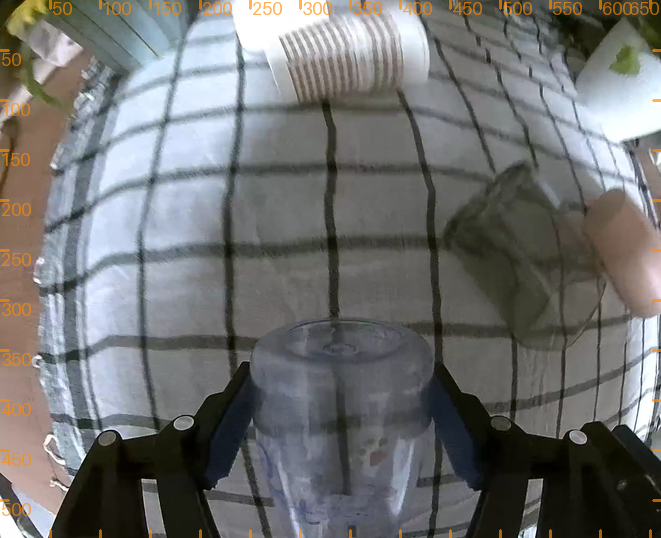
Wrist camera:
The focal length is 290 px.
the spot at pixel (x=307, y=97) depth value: 16.2 centimeters
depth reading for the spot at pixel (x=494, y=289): 16.6 centimeters
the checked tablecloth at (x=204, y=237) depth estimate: 16.0 centimeters
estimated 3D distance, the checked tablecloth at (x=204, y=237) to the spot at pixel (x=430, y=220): 13.8 centimeters
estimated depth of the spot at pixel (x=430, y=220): 17.0 centimeters
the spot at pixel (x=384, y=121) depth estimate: 18.1 centimeters
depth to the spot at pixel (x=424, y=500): 14.1 centimeters
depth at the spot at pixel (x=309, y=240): 16.4 centimeters
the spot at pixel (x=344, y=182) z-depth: 17.1 centimeters
